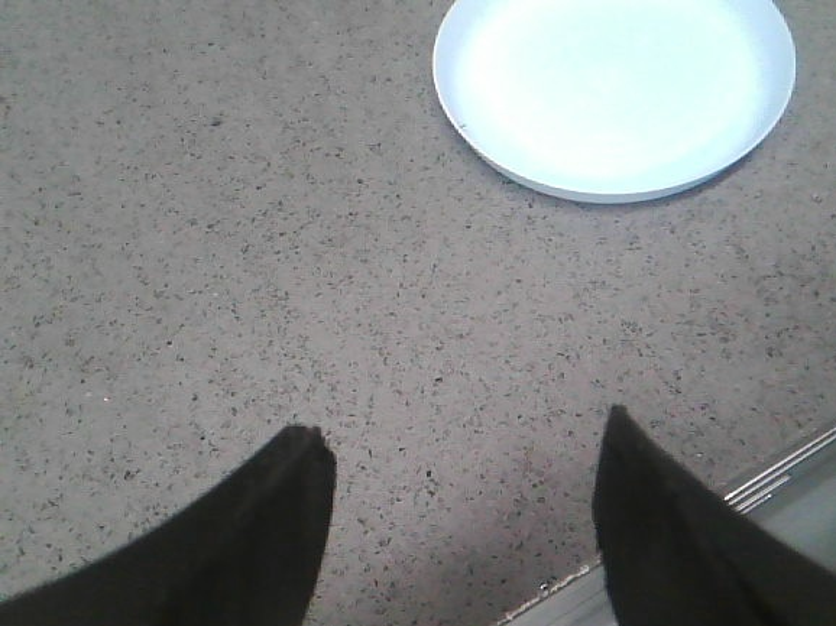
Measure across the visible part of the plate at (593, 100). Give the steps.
Actual size: about 17.1 cm
Edge pixels: (440, 101), (787, 101)
Apparent size = 787 - 440 = 347 px
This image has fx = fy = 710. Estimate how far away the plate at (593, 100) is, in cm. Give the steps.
Distance = focal length * actual size / apparent size = 710 * 17.1 / 347 = 35.0 cm
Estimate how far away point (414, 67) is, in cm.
40.2
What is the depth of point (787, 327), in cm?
30.9
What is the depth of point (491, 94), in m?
0.383
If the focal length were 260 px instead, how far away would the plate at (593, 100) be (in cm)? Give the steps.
Distance = focal length * actual size / apparent size = 260 * 17.1 / 347 = 12.8 cm
